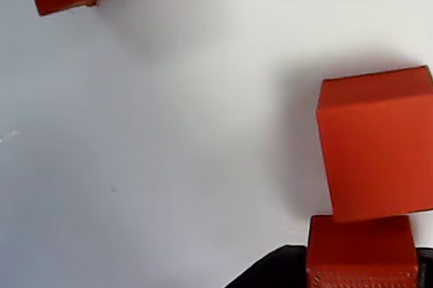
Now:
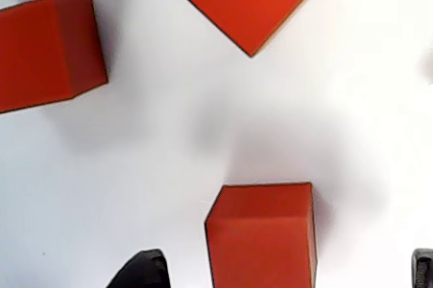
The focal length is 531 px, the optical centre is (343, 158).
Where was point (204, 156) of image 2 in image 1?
[304, 50]
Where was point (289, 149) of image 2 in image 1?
[404, 33]
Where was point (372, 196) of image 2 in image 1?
out of view
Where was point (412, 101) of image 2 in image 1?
out of view
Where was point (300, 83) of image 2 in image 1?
out of view
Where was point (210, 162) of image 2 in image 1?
[312, 56]
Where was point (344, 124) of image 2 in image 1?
out of view
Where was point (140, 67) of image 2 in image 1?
out of view
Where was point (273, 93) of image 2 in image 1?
out of view
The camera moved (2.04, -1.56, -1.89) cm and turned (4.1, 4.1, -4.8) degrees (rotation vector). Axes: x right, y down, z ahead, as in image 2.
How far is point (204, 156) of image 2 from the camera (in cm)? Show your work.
Match in image 1: (304, 50)
Lens distortion: too large to triangulate
Depth by eye ≈ 13.0 cm
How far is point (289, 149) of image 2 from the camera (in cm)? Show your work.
Match in image 1: (404, 33)
Lens distortion: small
With the camera's turn undone = (404, 33) rotated by (-4.1, -4.1, 4.8) degrees = (374, 77)
Shift in x = 374 − 289 = 85 px
Pixels from centre = 374 − 343 = 31 px
Depth = (focal length × move right − pixels from centre × move ahead) / shift = (531 × 2.04 − 31 × (-1.89)) / 85 = (1083.24 − (-58.59)) / 85 = 1141.83 / 85 = 13.4 cm
